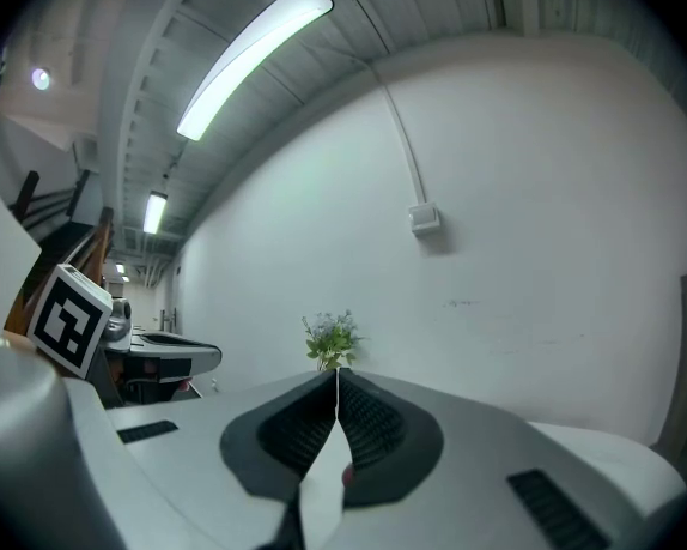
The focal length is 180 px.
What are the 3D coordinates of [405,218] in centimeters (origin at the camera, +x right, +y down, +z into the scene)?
(20.2, -18.5, 56.5)

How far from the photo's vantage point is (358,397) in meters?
0.085

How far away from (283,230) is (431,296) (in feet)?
2.505

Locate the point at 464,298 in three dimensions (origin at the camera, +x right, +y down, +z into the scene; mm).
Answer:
(334, 65, 442)

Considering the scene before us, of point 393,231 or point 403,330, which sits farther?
point 393,231

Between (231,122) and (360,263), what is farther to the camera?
(231,122)

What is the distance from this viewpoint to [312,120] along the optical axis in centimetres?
93.1

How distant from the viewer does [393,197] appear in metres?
0.595

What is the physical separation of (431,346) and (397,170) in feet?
1.972

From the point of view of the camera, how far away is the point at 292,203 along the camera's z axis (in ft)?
2.934

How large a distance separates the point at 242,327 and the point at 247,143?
1595 mm

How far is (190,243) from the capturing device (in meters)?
2.156

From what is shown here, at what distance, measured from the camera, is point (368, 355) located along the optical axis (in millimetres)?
573

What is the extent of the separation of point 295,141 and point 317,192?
1.753 ft

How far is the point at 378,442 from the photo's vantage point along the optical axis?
0.065 metres

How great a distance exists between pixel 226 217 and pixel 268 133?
2.683ft

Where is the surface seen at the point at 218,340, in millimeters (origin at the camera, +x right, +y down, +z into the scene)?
(-1019, 535, 1248)

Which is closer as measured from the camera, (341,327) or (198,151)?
(341,327)

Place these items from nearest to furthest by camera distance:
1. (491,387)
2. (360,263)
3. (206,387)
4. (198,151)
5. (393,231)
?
(491,387) → (393,231) → (360,263) → (198,151) → (206,387)

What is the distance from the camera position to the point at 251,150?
4.495ft

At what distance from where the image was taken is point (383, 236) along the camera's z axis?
599 mm

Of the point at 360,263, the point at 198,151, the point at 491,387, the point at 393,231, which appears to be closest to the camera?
the point at 491,387

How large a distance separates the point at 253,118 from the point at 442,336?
6.057 feet
